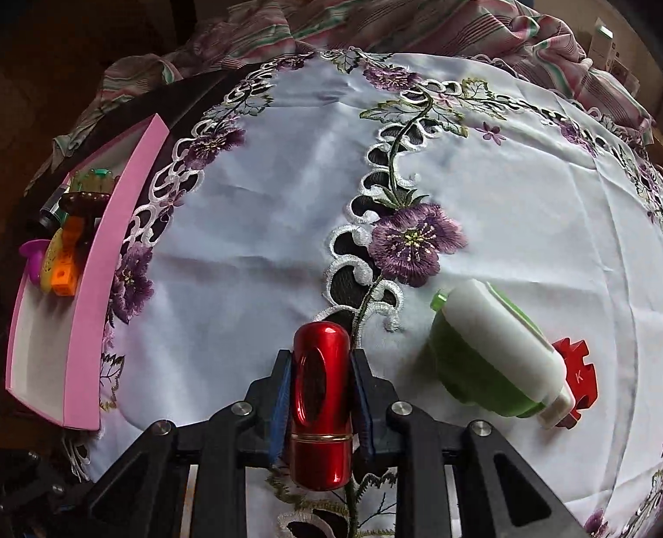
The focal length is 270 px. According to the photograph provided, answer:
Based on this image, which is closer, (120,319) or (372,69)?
(120,319)

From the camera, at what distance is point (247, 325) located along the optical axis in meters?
0.133

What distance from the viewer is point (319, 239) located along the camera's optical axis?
152 millimetres

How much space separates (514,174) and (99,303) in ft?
1.049

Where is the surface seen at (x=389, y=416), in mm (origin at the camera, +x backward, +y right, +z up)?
(-74, 19, -46)

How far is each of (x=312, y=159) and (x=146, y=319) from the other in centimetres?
15.7

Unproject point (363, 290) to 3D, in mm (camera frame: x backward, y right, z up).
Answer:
(-137, 16, -11)

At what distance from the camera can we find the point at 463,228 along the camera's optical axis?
0.148m

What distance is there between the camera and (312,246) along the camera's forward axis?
15.0cm

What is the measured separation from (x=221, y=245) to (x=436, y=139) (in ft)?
0.586

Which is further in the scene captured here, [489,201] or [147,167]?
[147,167]

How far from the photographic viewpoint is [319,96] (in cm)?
22.3

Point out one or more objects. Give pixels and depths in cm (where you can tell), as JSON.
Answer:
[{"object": "shiny red cylinder", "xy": [321, 400], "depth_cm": 9.5}, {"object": "striped blanket", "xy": [413, 21]}, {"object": "pink box", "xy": [94, 278], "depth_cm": 13.0}]

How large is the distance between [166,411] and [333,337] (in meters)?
0.102

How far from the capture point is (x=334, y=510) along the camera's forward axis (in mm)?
86

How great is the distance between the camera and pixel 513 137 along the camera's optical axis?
183 millimetres

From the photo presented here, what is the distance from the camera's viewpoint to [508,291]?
128mm

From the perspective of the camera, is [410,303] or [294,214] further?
[294,214]
